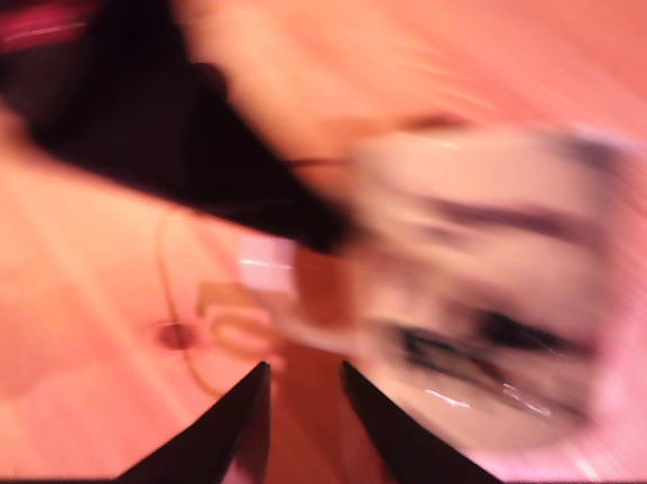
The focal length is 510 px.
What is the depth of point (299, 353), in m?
0.28
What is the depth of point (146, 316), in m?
0.30
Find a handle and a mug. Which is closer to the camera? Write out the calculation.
Handle: pixel (267, 257), depth ≈ 28.7 cm
Mug: pixel (479, 258), depth ≈ 25.4 cm
Depths: 25.4 < 28.7
Closer: mug
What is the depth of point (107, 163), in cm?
11.3
